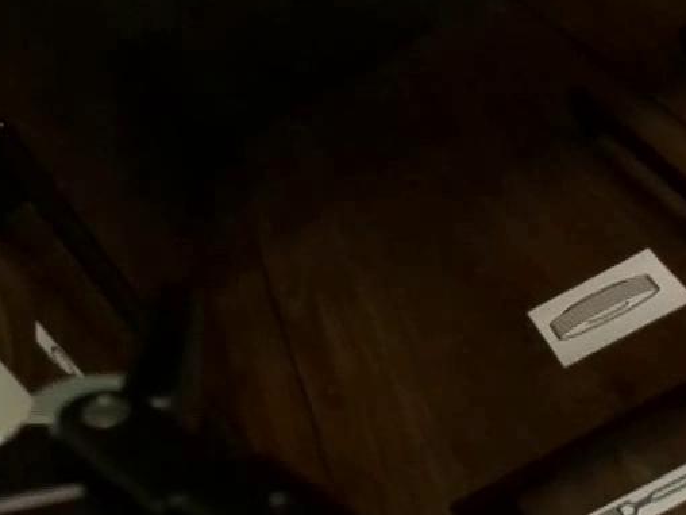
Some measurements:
Which of the two, point (x=582, y=377) or the fork-like label at (x=659, y=495), is further from the camera? Answer in a sentence.
Comparing point (x=582, y=377) with the fork-like label at (x=659, y=495), the object at greater depth is point (x=582, y=377).
Which has the larger distance to the camera, point (x=559, y=33) or point (x=416, y=381)? Answer in a sentence.
Of the pair point (x=559, y=33) and point (x=416, y=381), the one farther out is point (x=559, y=33).
Taking depth into account, what's the distance between the fork-like label at (x=659, y=495) and point (x=450, y=11)? Answer in a sentence.
The 3D distance between the fork-like label at (x=659, y=495) and point (x=450, y=11) comes to 30.4 in.
how far apart point (x=370, y=415) and point (x=60, y=38)
Answer in a sentence.
The vector from point (x=370, y=415) to point (x=60, y=38) has a length of 15.1 in.
